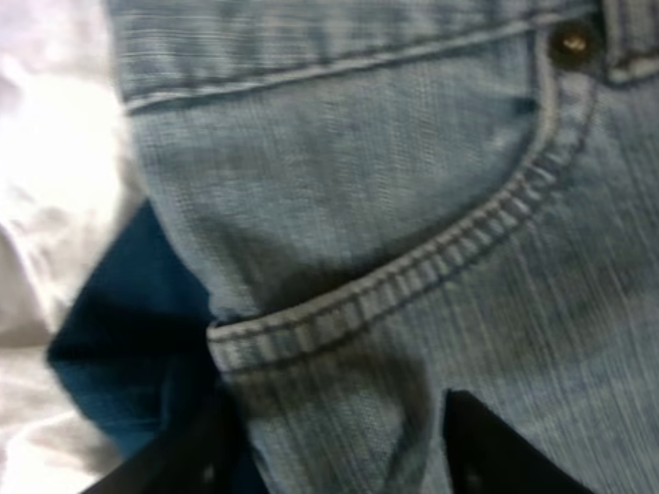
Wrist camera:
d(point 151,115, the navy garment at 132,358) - 5 centimetres
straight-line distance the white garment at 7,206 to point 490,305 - 11 centimetres
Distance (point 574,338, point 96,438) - 11 centimetres
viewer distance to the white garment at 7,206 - 11 centimetres
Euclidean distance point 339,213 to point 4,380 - 8 centimetres
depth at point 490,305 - 10 centimetres
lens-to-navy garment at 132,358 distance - 10 centimetres
